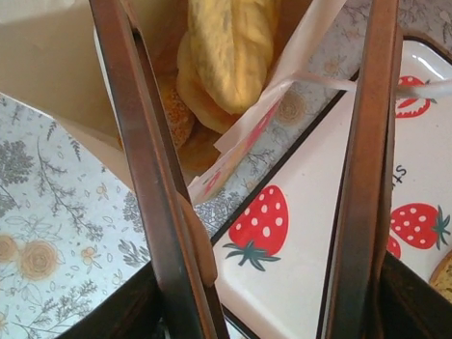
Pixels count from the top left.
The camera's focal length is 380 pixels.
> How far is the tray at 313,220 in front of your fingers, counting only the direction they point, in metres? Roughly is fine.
approximately 0.24 m
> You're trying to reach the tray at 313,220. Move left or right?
right
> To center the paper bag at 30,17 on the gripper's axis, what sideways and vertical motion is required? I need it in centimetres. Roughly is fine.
11 cm left, 4 cm up
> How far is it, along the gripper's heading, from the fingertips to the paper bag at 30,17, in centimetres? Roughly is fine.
approximately 11 cm
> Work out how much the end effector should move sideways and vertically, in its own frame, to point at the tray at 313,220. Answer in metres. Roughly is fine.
0.05 m right, 0.18 m down
